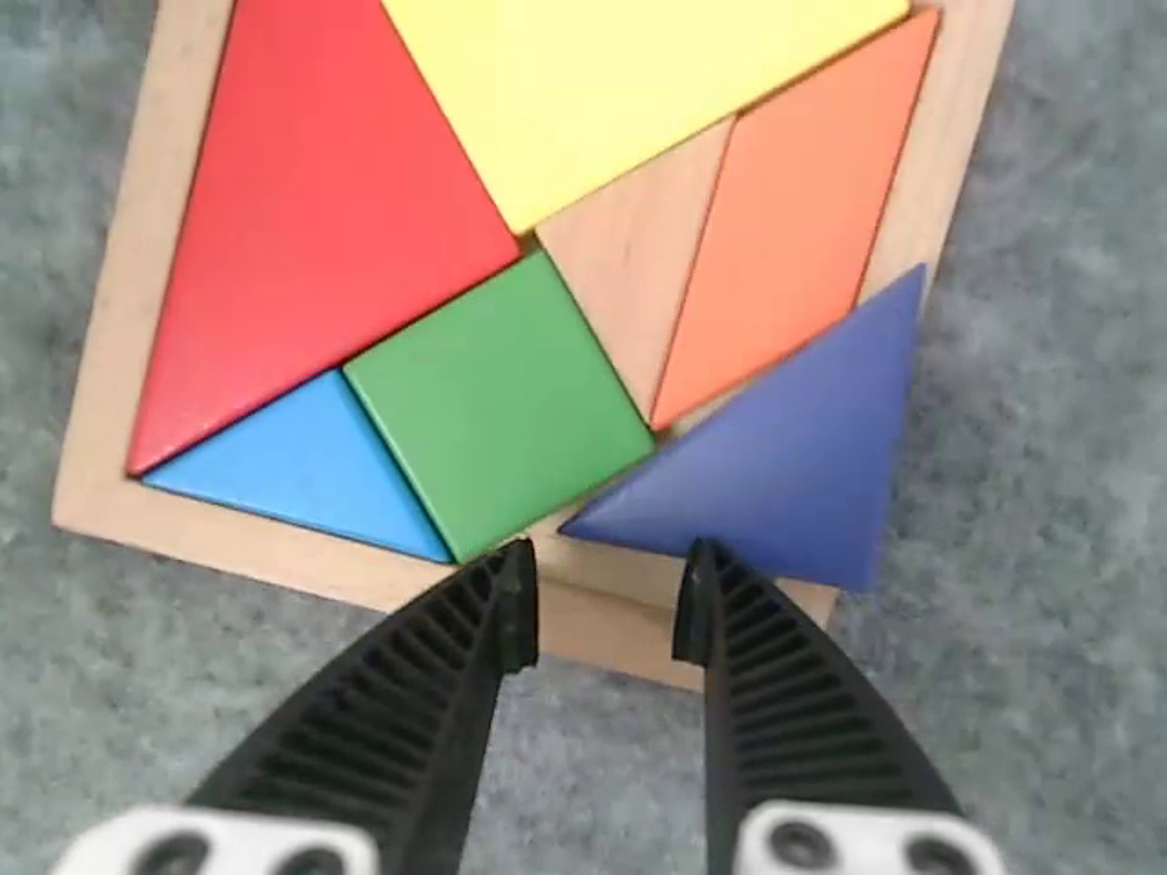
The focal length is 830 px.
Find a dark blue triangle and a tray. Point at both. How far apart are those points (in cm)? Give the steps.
Dark blue triangle: pixel (784, 458), depth: about 12.5 cm
Tray: pixel (112, 367), depth: about 12.7 cm
Gap in the image plane: about 10.4 cm
Depth gap = 12.7 - 12.5 = 0.2 cm
Total distance = sqrt(gap in the image plane^2 + depth gap^2) = sqrt(10.4^2 + 0.2^2) = 10.4 cm
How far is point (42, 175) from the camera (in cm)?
13.2
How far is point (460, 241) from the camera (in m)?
0.125
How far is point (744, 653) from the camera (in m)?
0.102
